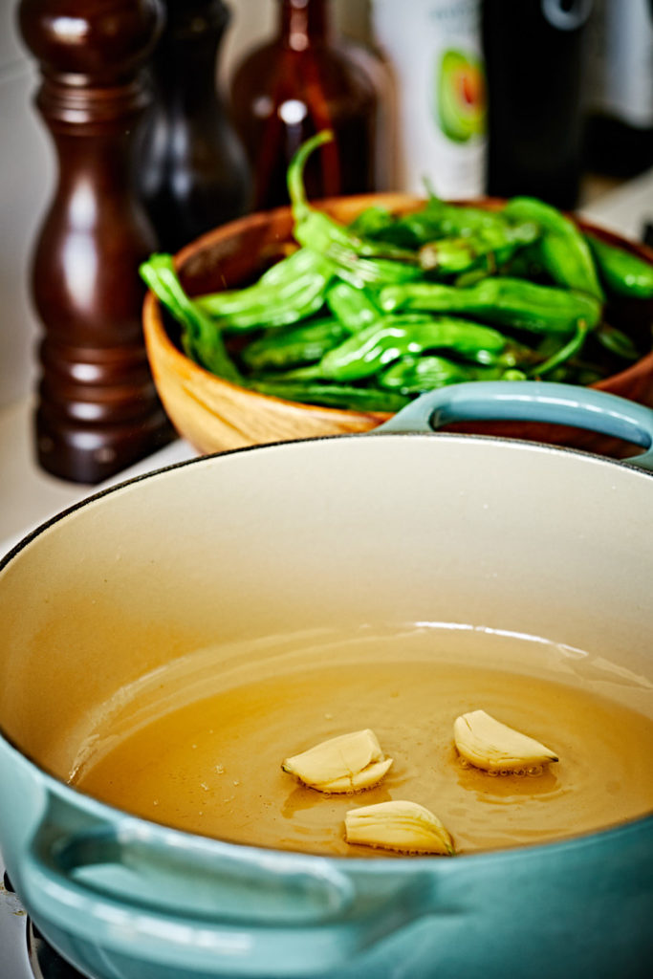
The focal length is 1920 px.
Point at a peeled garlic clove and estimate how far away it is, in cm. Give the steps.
Location: (340, 764)
Edge pixels: (284, 771), (391, 758)
Size in the image = √((391 − 284)² + (771 − 758)²) = 108 px
Physical size ≈ 3.0 cm
Depth = focal length × physical size / size in the image = 1920 × 3.0 / 108 = 53.3 cm
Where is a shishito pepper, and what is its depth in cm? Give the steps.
Location: (409, 341)
Edge pixels: (288, 375), (517, 345)
Size in the image = √((517 − 288)² + (375 − 345)²) = 231 px
Physical size ≈ 7.9 cm
Depth = focal length × physical size / size in the image = 1920 × 7.9 / 231 = 65.7 cm
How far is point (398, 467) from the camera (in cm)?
58.7
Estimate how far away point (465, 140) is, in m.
0.915
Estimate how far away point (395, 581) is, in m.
0.605
